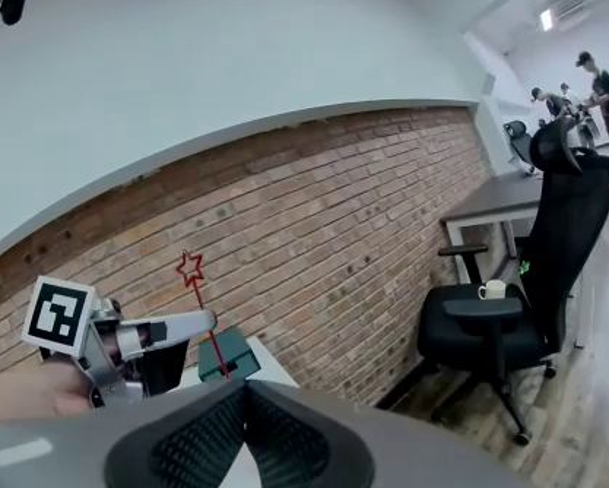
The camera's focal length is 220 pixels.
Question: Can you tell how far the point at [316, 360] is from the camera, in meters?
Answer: 0.84

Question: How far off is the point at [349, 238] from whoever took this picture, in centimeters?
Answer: 96

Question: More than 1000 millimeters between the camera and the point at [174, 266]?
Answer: No

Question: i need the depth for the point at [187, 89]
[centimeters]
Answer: 60

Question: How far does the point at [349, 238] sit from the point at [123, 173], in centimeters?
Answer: 87

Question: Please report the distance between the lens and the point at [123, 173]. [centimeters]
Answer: 51

